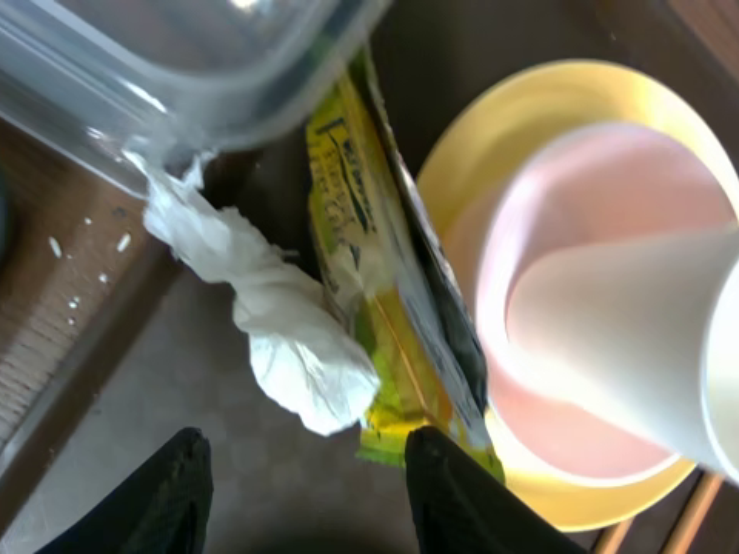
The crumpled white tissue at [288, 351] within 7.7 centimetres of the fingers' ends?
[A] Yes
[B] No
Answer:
A
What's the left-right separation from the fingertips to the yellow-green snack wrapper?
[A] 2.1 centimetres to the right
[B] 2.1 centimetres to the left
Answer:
A
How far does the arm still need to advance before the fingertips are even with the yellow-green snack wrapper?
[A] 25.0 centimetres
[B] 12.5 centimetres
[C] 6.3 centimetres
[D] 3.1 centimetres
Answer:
C
